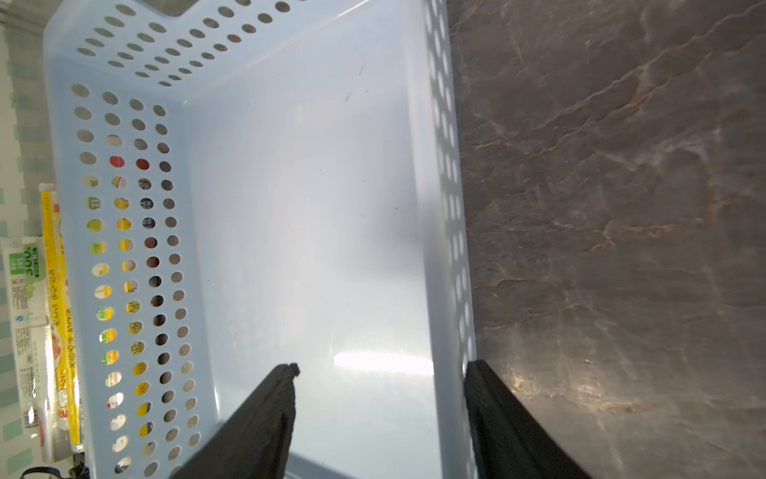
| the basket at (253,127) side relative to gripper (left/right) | left |
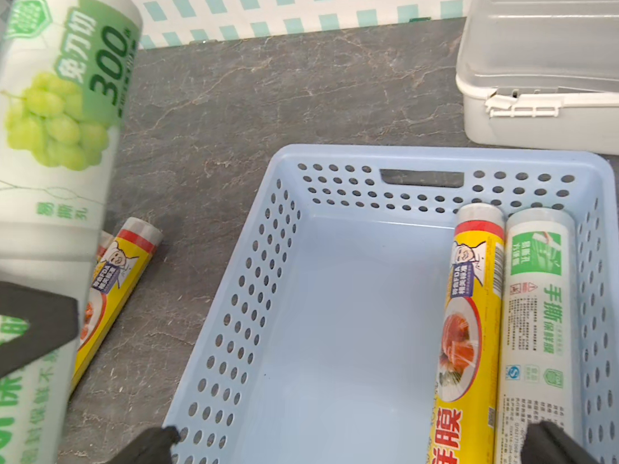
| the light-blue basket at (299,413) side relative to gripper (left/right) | left |
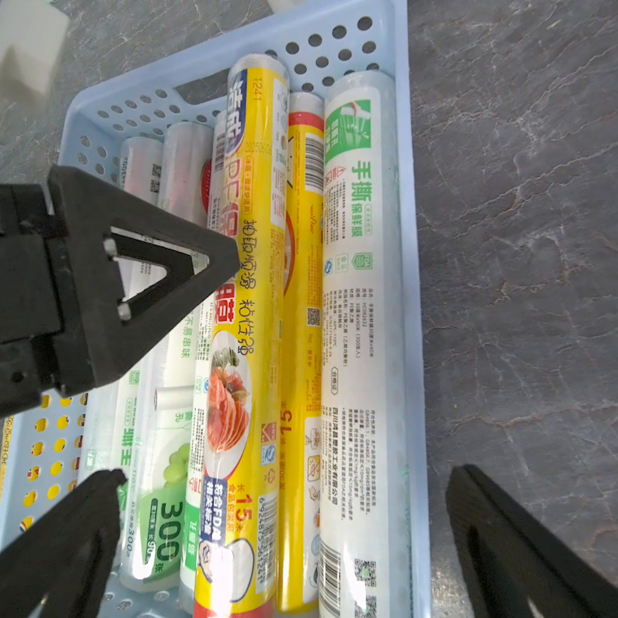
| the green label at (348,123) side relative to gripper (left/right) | right |
